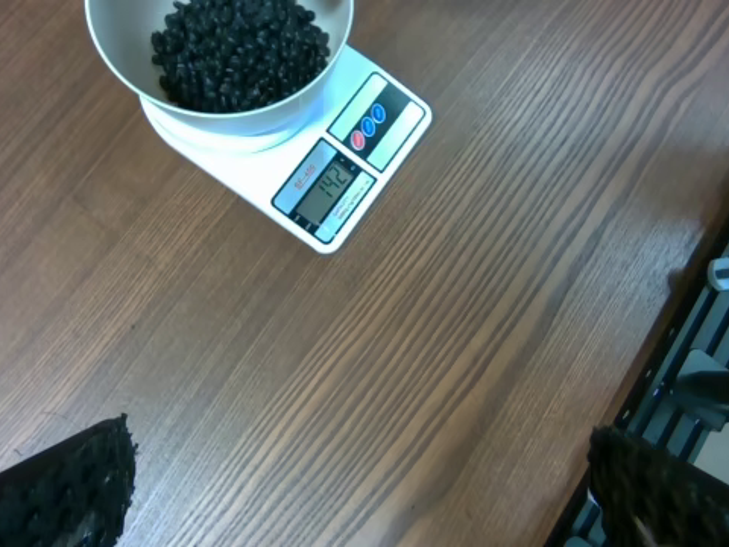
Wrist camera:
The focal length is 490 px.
Estimate the gripper-frame move that brings the fingertips to the bowl at (126, 53). Answer in inches. Use signs: + is left and up and forward. (6.5, 2.4, 11.3)
The gripper tips — how far from the scale at (313, 169)? Answer in inches. 12.3
